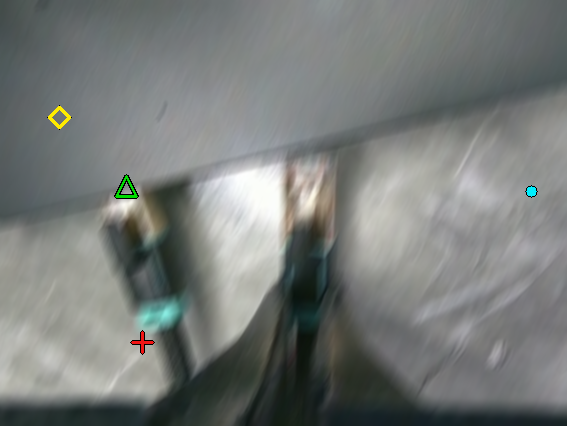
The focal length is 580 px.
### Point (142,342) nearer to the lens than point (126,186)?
Nope.

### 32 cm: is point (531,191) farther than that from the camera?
Nope.

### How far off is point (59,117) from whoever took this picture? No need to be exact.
About 13 cm.

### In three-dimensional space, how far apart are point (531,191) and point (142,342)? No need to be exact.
About 11 cm.

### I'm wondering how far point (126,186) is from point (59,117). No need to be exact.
About 2 cm.

